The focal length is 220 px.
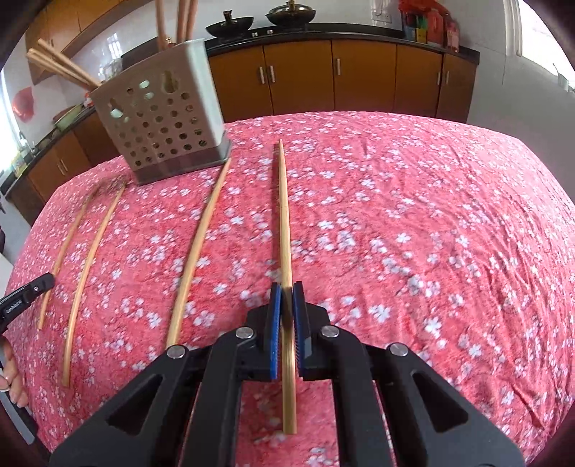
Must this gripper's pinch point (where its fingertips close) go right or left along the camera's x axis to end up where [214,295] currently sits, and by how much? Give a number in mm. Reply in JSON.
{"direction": "left", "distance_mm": 48}

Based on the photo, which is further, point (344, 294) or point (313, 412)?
point (344, 294)

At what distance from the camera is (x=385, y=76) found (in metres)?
1.010

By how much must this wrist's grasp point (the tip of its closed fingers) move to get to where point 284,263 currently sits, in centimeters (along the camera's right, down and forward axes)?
(-0.3, -1.8, 1.1)

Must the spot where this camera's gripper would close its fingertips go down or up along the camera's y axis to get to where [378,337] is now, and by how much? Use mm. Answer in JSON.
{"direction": "down", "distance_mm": 21}

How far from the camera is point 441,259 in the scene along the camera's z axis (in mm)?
130

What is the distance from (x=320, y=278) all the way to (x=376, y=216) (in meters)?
0.068

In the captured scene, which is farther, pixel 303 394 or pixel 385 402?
pixel 303 394

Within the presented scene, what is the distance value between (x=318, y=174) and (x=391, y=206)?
2.89 inches

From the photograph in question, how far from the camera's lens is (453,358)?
0.285 feet

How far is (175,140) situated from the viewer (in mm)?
201

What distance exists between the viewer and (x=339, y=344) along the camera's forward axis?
0.070 meters

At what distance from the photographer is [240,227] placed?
0.169 m

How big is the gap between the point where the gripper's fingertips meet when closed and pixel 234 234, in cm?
6.6

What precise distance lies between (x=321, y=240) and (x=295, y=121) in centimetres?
20.8

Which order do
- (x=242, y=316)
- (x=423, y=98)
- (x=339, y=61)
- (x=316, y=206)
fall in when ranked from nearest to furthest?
(x=242, y=316)
(x=316, y=206)
(x=339, y=61)
(x=423, y=98)

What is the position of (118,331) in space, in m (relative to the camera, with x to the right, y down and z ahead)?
(-0.127, 0.073, 0.118)

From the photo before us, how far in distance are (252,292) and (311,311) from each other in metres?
0.050

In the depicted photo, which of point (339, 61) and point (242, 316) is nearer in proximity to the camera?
point (242, 316)

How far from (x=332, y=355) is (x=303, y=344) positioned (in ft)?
0.037

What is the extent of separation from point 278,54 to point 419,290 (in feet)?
4.227

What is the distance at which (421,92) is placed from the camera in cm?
106.2

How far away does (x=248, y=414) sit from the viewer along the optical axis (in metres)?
0.087

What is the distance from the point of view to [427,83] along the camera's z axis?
99.6 cm

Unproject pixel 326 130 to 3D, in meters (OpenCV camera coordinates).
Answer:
(0.050, -0.131, 0.259)

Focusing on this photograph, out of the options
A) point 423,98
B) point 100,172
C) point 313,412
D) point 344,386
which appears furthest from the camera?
point 423,98

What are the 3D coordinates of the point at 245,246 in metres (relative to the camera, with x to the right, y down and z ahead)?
(-0.030, 0.009, 0.157)
